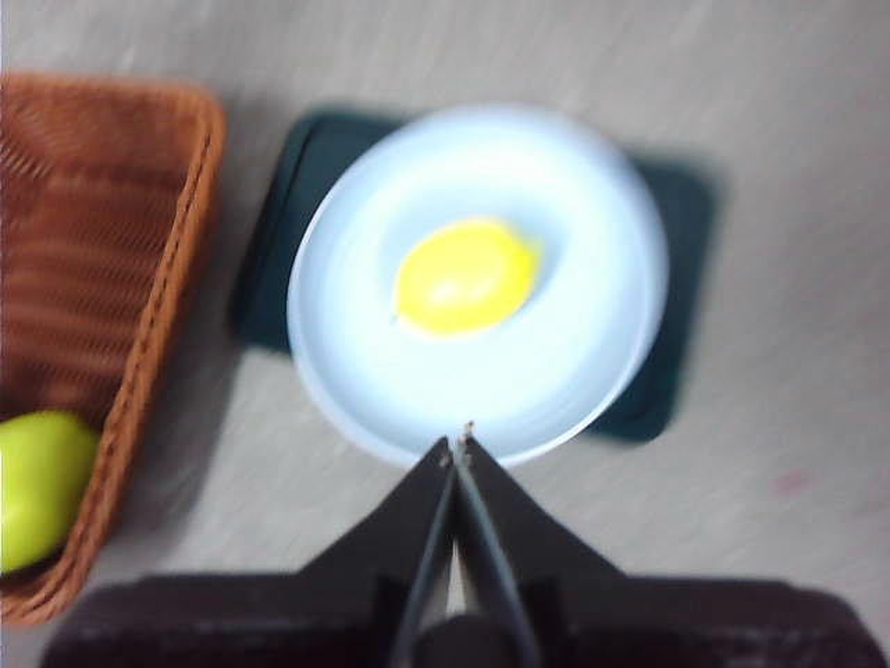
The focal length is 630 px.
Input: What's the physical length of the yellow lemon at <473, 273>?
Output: 76 millimeters
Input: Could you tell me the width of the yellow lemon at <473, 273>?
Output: 53 millimeters
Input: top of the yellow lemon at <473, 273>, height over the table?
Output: 63 millimeters
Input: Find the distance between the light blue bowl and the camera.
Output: 335 millimeters
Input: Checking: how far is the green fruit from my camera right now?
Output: 335 millimeters
